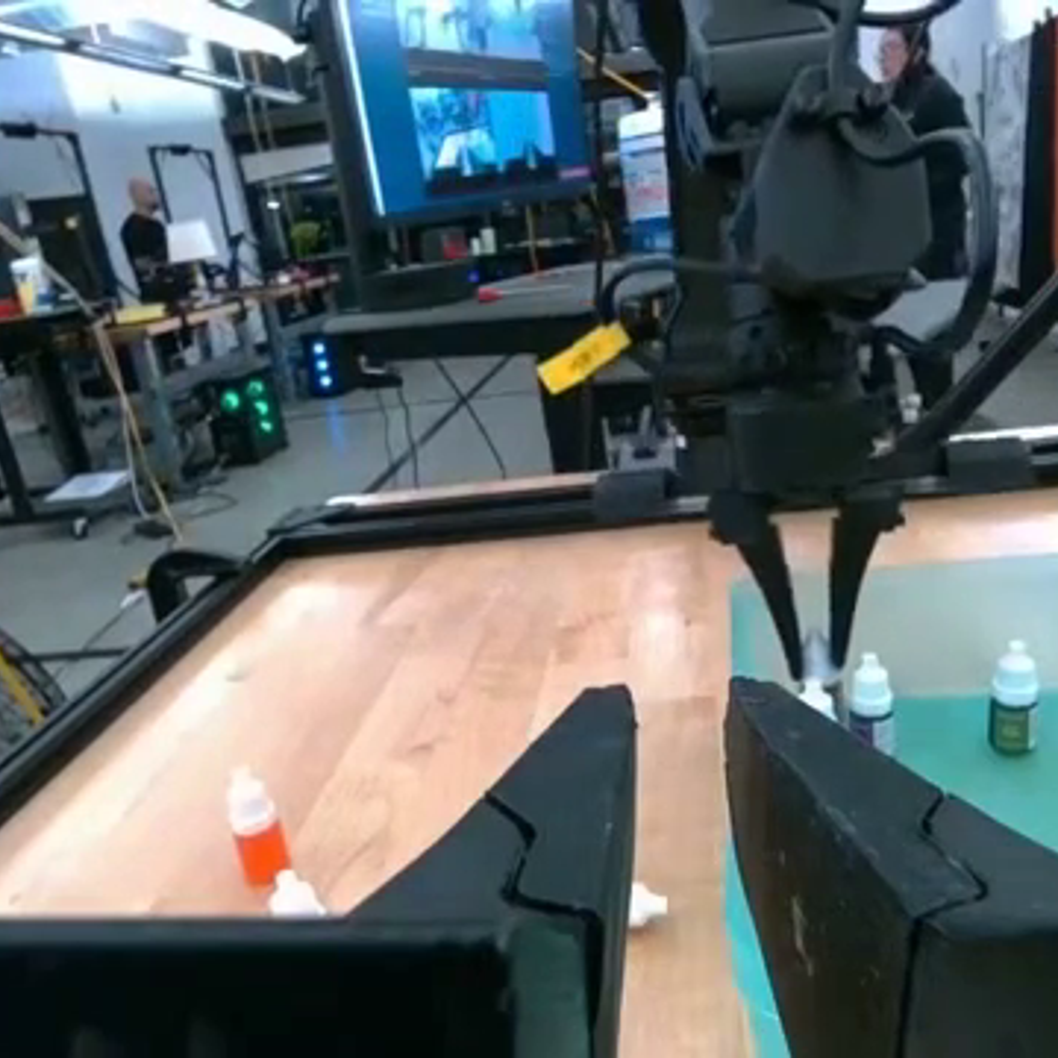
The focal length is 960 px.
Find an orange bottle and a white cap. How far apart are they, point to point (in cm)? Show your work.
Orange bottle: pixel (251, 803), depth ~ 38.6 cm
White cap: pixel (1015, 680), depth ~ 39.7 cm
Gap in the image plane ~ 32.0 cm
Depth gap = 39.7 - 38.6 = 1.1 cm
Distance = sqrt(gap in the image plane**2 + depth gap**2) = sqrt(32.0**2 + 1.1**2) = 32.0 cm
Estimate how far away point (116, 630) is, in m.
2.92
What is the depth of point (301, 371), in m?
5.29
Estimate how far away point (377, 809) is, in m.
0.43
